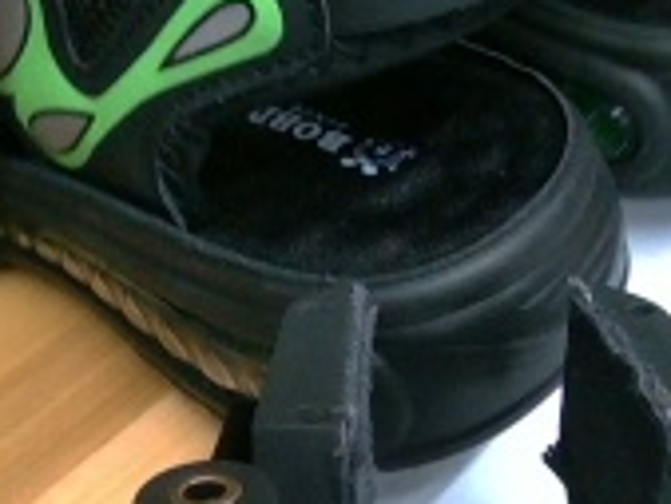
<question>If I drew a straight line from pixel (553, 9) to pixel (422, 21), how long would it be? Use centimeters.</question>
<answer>approximately 6.2 cm</answer>
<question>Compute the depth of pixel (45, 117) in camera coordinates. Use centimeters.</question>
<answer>approximately 12.4 cm</answer>
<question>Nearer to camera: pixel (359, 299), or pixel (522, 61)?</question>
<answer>pixel (359, 299)</answer>
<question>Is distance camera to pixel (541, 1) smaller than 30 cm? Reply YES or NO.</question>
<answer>YES</answer>
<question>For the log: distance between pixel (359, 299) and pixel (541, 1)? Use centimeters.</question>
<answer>approximately 7.6 cm</answer>
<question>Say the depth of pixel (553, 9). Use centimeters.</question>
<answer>approximately 15.1 cm</answer>
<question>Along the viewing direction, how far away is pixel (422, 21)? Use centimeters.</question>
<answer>approximately 9.8 cm</answer>
